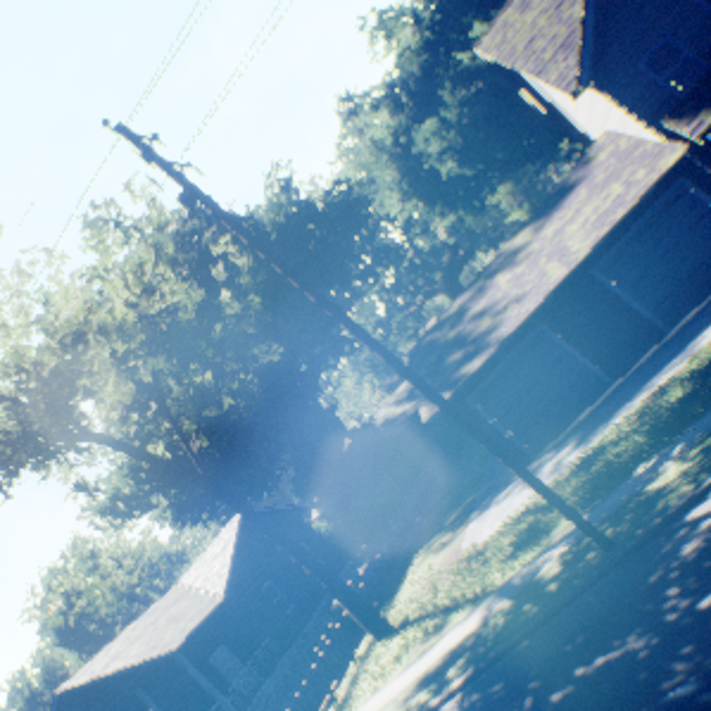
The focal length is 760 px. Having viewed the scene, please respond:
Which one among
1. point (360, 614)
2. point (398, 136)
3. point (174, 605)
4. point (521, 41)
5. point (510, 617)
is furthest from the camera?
point (398, 136)

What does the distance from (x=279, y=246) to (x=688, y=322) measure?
35722 mm

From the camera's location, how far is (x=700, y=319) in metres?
23.6

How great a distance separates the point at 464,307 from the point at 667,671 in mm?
21742

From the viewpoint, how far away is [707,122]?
23.8 m

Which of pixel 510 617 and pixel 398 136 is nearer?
pixel 510 617

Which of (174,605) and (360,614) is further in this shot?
(174,605)

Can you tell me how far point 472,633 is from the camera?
16166 mm

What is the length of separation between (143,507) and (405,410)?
21.9 meters

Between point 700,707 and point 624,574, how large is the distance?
26.4 ft

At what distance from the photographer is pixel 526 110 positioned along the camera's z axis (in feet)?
186

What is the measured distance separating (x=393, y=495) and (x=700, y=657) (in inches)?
1582

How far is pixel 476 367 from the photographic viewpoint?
2580 centimetres

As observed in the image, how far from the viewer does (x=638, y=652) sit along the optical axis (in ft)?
33.8

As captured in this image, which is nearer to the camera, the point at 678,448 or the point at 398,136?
the point at 678,448

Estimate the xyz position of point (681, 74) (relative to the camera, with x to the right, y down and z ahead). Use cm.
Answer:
(1209, -1060, 3412)

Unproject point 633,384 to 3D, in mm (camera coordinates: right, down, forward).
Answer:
(7659, 1002, 23874)

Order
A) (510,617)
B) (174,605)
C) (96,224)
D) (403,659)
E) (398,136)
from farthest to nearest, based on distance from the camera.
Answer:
(398,136) → (96,224) → (174,605) → (403,659) → (510,617)

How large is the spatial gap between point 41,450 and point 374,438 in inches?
1240

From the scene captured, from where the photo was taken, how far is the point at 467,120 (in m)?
56.8

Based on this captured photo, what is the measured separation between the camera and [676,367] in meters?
21.3

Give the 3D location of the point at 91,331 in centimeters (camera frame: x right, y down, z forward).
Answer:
(-907, -79, 2495)

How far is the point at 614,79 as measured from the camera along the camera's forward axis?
25254mm
